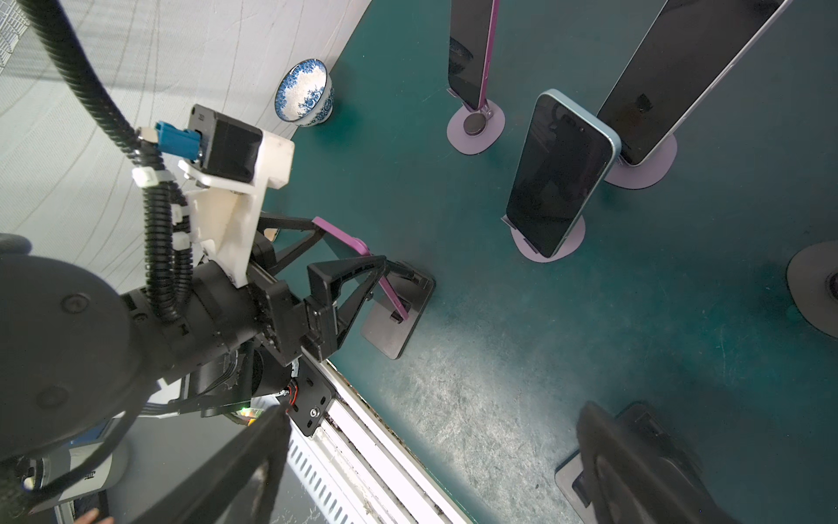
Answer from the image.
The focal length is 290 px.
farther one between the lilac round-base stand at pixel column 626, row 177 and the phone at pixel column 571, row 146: The lilac round-base stand
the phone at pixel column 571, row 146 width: 69 millimeters
